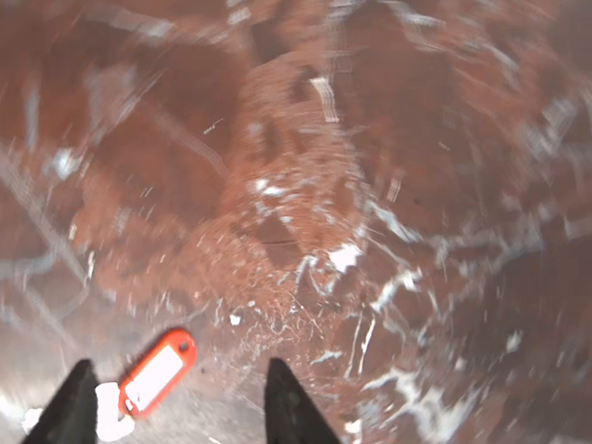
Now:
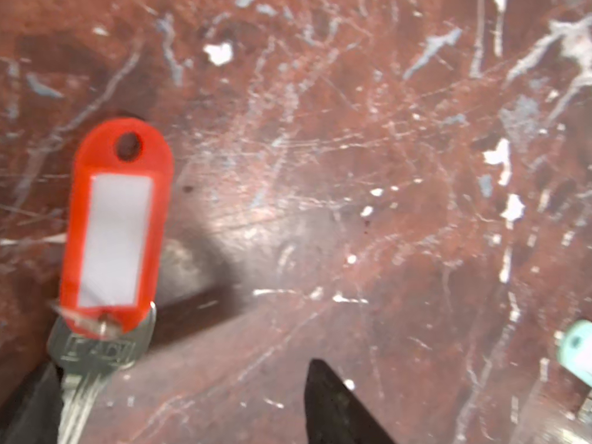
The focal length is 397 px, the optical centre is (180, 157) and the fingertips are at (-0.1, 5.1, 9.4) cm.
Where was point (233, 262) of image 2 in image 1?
[206, 416]
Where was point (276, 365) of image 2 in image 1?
out of view
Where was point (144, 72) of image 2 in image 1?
[205, 316]
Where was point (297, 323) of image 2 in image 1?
out of view
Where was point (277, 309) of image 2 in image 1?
out of view
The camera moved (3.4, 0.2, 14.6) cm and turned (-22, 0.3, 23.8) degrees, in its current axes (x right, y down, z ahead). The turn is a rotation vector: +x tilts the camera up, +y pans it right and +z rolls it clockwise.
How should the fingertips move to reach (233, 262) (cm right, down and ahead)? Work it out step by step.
Match in image 1: (206, 416)
Lens distortion: small, but non-square pixels can throw off triangulation
Depth by eye ≈ 10.6 cm
Right of the camera ≈ 1.4 cm
Down from the camera ≈ 2.6 cm
Offset = (right, down, depth) - fingertips = (1.4, 2.6, 10.6) - (-0.1, 5.1, 9.4) = (1.5, -2.5, 1.2) cm
Would the fingertips close on that exact spot? no
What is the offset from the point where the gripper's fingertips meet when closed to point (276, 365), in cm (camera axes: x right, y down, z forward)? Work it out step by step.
Match in image 1: out of view, so can't triangulate
Depth by eye ≈ 12.1 cm
Right of the camera ≈ 2.9 cm
Down from the camera ≈ 5.9 cm
Offset = (right, down, depth) - fingertips = (2.9, 5.9, 12.1) - (-0.1, 5.1, 9.4) = (3.0, 0.8, 2.7) cm
Would the fingertips close on that exact spot? no
